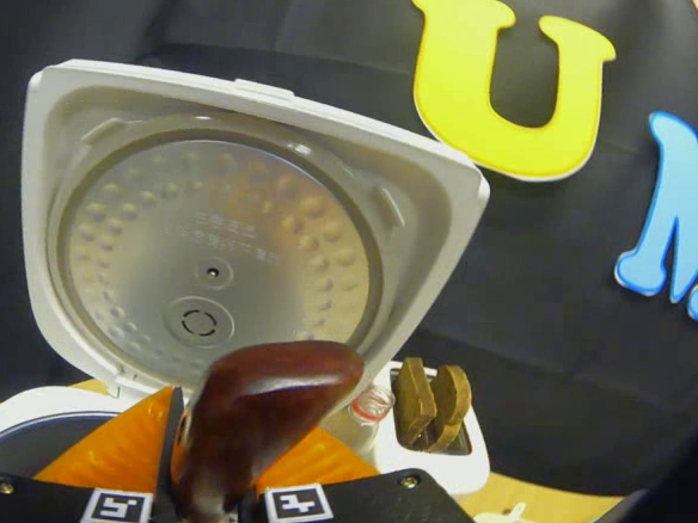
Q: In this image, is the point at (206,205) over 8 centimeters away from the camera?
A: yes
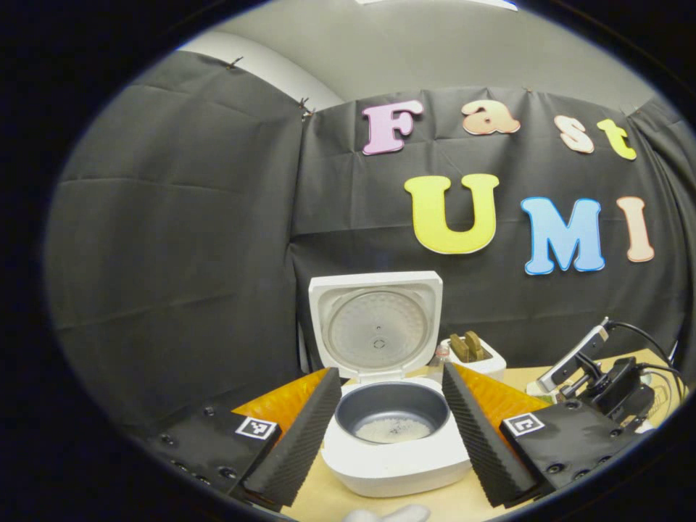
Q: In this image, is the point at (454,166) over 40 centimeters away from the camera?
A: yes
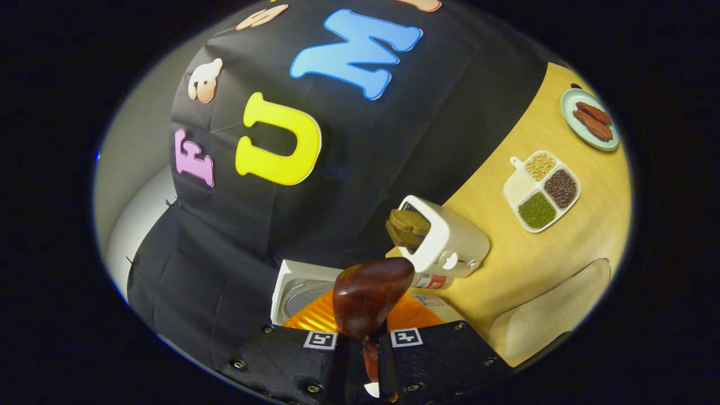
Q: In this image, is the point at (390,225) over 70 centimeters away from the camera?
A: no
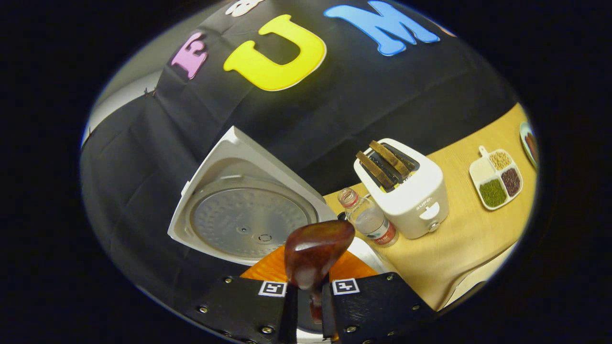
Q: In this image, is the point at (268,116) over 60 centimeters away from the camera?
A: no
